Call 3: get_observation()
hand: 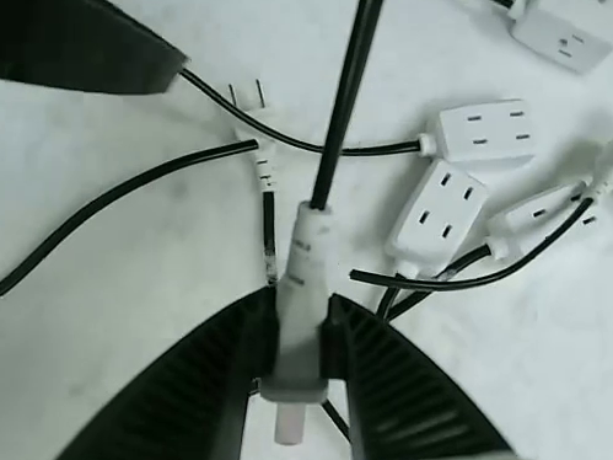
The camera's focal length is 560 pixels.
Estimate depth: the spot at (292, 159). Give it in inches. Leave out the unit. 10.6
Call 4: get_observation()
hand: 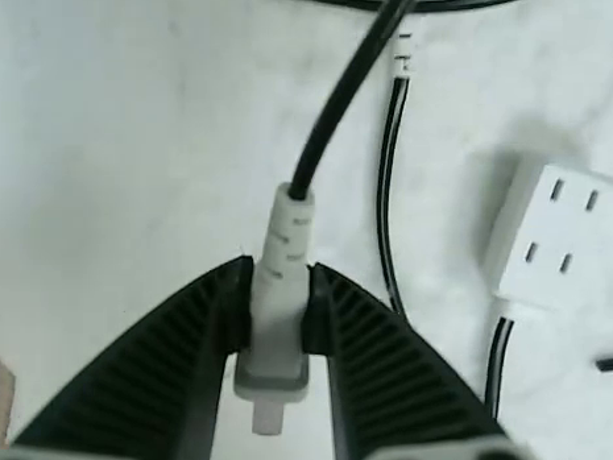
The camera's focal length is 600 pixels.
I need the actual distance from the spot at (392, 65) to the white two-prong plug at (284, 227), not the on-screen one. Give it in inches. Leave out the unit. 4.6
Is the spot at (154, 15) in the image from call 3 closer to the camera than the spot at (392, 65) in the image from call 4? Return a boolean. False
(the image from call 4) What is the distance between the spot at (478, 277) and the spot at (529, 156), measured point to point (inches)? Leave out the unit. 1.8
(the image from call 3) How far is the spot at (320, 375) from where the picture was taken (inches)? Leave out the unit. 5.0
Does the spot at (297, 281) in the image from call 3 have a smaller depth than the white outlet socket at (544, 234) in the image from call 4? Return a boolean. True
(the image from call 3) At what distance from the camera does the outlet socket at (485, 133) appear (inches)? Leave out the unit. 10.6
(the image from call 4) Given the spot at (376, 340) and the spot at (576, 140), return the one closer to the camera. spot at (376, 340)
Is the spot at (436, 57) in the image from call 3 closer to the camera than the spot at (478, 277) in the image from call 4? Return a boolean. False
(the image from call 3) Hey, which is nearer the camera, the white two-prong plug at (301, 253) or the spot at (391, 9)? white two-prong plug at (301, 253)
